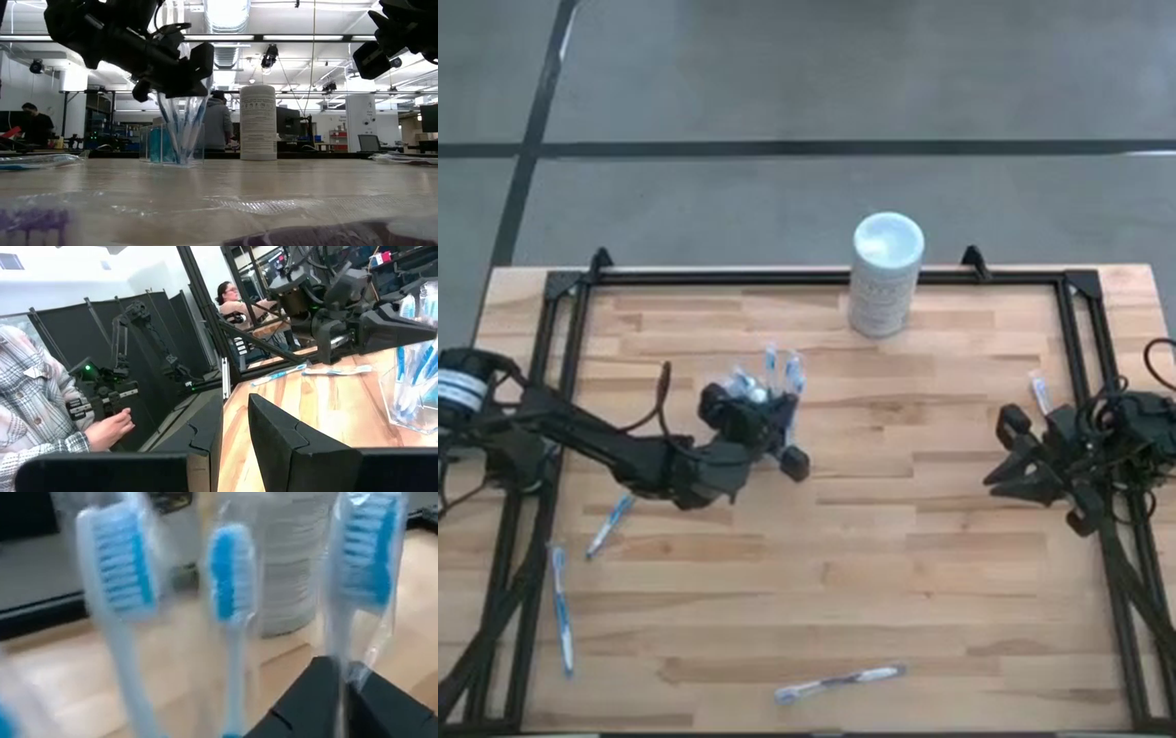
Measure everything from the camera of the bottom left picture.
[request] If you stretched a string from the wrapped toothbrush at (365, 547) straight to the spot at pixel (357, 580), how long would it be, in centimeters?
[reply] 0.8 cm
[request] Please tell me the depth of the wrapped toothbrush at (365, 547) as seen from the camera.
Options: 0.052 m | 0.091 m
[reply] 0.091 m
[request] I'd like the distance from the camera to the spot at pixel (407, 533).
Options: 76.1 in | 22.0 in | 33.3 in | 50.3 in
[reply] 22.0 in
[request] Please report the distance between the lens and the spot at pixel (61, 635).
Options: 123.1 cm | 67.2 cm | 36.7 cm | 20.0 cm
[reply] 36.7 cm
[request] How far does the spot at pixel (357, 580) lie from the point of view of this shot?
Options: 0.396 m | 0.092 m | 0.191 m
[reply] 0.092 m
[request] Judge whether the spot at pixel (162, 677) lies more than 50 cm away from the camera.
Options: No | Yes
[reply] No
